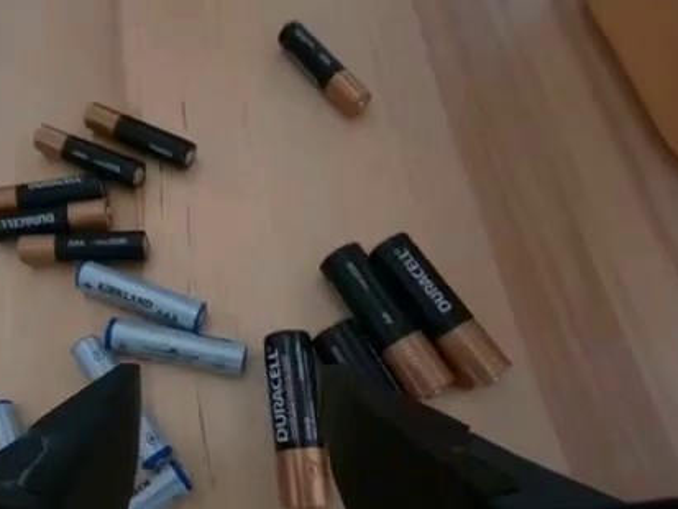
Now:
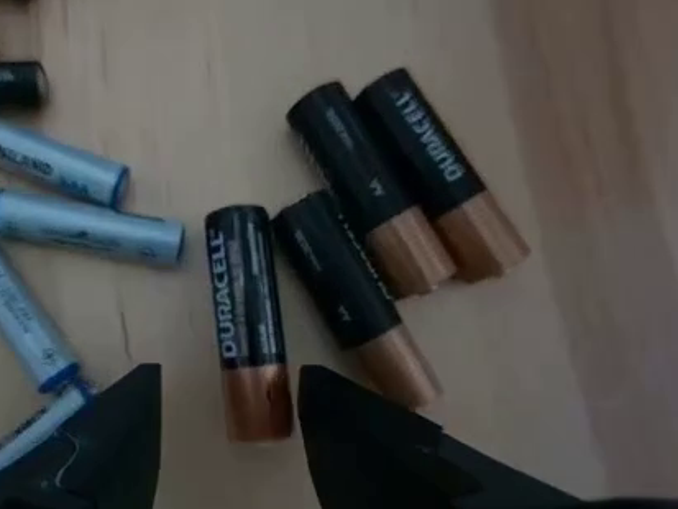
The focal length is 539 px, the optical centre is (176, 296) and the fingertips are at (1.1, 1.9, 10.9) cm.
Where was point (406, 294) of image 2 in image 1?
[416, 397]
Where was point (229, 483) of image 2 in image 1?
out of view
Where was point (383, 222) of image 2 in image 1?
[394, 342]
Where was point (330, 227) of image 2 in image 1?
[357, 345]
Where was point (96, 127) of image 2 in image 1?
[181, 274]
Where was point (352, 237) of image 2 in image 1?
[374, 353]
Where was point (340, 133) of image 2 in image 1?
[359, 279]
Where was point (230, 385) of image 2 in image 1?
[283, 463]
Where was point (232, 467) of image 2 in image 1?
out of view
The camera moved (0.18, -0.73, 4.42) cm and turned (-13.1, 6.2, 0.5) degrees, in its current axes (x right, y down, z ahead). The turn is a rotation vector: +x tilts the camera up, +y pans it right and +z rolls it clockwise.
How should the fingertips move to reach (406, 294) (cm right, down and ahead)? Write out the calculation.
Same point in image 1: (416, 397)
Lens distortion: small
Corrected for the turn = (416, 397) rotated by (13.1, -6.2, -0.5) degrees = (346, 269)
Disparity in x = 346 - 406 = -60 px
Pixels from centre = 346 - 176 = 170 px
Depth = (focal length · move right - pixels from centre · move ahead) / disparity = (539 · 0.18 - 170 · 4.42) / (-60) = (97.02 - 751.4) / (-60) = -654.38 / (-60) = 10.9 cm
Right of the camera = (x - centre x) · depth / focal length = (406 - 176) · 10.9 / 539 = 4.7 cm
Down from the camera = (y - centre y) · depth / focal length = (294 - 296) · 10.9 / 539 = 0.0 cm
Offset = (right, down, depth) - fingertips = (4.7, 0.0, 10.9) - (1.1, 1.9, 10.9) = (3.6, -1.9, 0.0) cm
Is that point where the fingertips would close? maybe
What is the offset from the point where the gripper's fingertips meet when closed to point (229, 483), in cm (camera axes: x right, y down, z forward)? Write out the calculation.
Same point in image 1: out of view, so can't triangulate
Depth ≈ 11.6 cm
Right of the camera = (x - centre x) · depth / focal length = (229 - 176) · 11.6 / 539 = 1.1 cm
Down from the camera = (y - centre y) · depth / focal length = (483 - 296) · 11.6 / 539 = 4.0 cm
Offset = (right, down, depth) - fingertips = (1.1, 4.0, 11.6) - (1.1, 1.9, 10.9) = (0.0, 2.1, 0.7) cm
Is that point where the fingertips would close? no
